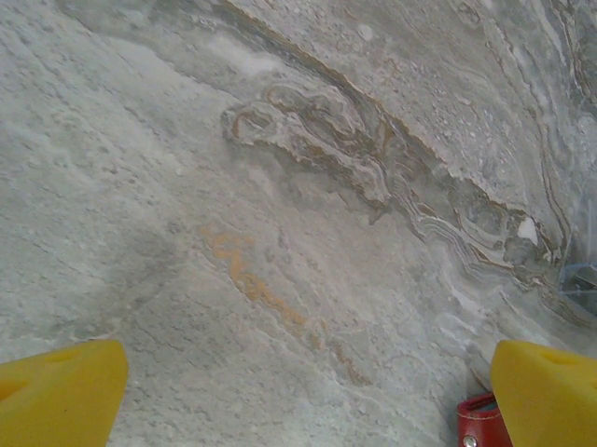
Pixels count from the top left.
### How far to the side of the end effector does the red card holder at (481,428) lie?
Approximately 99 millimetres to the right.

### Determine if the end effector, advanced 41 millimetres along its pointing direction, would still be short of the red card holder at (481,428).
yes

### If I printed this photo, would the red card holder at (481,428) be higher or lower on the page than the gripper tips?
The red card holder at (481,428) is lower in the photo.

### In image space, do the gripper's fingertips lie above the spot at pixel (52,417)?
Yes.

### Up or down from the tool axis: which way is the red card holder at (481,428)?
Move down.

